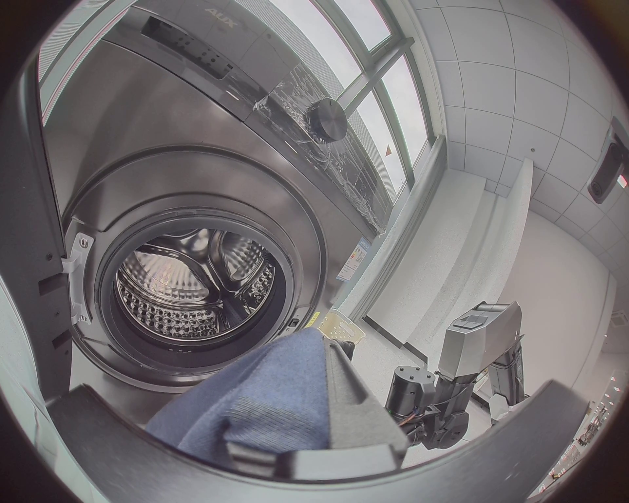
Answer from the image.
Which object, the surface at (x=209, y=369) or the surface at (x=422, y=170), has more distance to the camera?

The surface at (x=422, y=170)

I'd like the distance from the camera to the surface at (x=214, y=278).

49.8 cm

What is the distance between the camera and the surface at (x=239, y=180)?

18.0 cm

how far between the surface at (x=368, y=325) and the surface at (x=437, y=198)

220.8 cm

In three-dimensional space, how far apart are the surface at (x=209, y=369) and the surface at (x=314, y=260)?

30.8 cm

